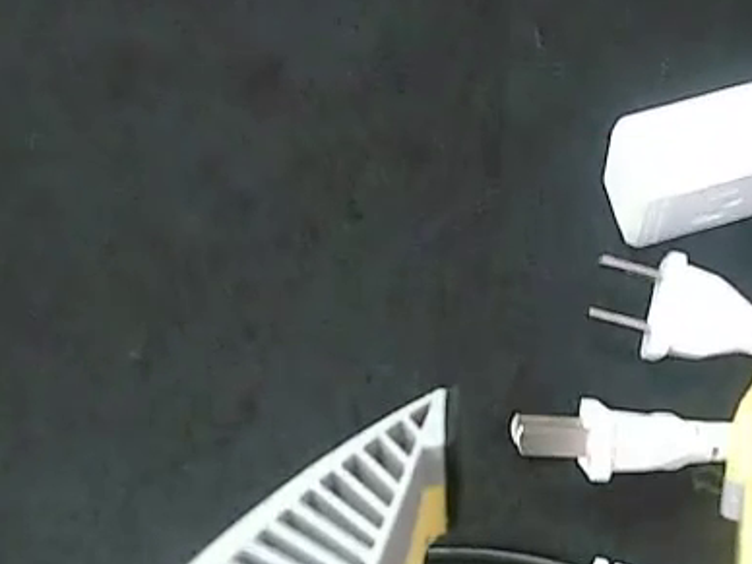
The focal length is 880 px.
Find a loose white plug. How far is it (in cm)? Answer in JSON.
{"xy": [619, 442], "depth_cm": 18.4}
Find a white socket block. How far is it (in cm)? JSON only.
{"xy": [725, 159], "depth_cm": 19.3}
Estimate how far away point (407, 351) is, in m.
0.206
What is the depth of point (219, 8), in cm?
24.0
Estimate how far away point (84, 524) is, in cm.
19.4
